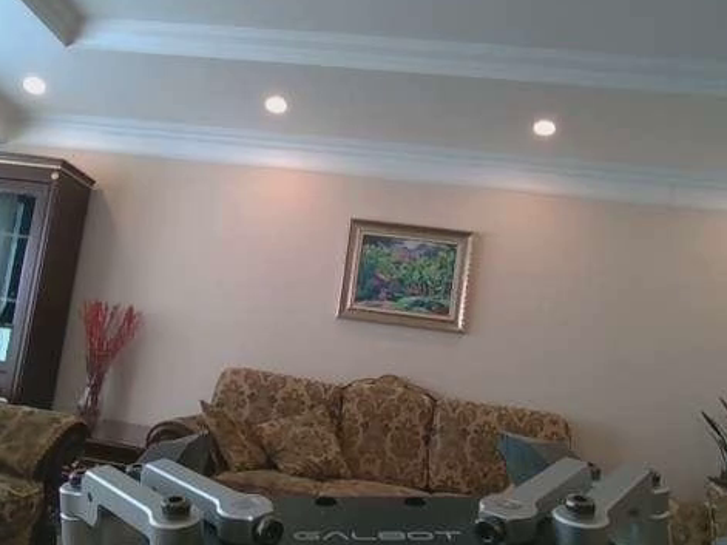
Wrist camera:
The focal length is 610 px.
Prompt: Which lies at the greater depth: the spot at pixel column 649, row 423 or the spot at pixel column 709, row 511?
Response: the spot at pixel column 649, row 423

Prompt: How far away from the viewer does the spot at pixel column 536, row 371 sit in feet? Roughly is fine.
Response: 12 ft

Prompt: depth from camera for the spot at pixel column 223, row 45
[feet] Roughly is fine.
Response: 10 ft

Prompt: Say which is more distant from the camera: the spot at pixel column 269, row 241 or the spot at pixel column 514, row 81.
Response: the spot at pixel column 269, row 241

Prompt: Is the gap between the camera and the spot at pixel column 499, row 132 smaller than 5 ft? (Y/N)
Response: N

